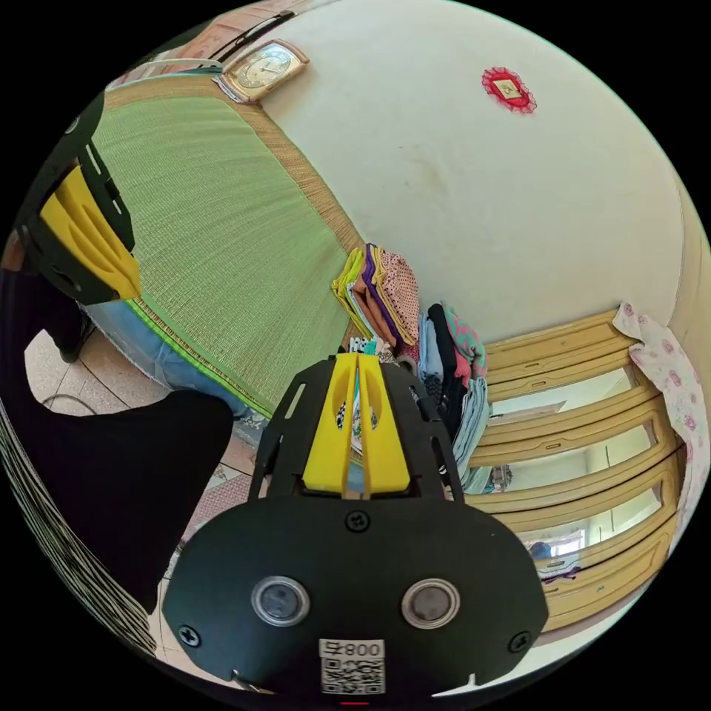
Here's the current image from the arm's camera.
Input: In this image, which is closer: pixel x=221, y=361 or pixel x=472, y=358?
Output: Pixel x=221, y=361.
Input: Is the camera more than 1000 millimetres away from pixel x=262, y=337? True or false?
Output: False.
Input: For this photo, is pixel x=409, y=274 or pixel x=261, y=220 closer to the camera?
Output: Pixel x=261, y=220.
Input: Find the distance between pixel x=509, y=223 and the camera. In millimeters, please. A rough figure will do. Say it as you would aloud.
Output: Seven hundred seventy-two millimetres.
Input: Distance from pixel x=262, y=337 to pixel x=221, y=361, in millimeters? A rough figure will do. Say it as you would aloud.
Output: One hundred twenty-eight millimetres.
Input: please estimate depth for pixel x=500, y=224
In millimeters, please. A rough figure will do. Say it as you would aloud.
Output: Seven hundred ninety-six millimetres.
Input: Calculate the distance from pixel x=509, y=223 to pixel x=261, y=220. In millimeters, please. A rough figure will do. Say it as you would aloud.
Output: One thousand one hundred sixty-four millimetres.
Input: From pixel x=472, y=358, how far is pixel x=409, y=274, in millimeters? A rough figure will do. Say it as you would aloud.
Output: Five hundred thirty-five millimetres.
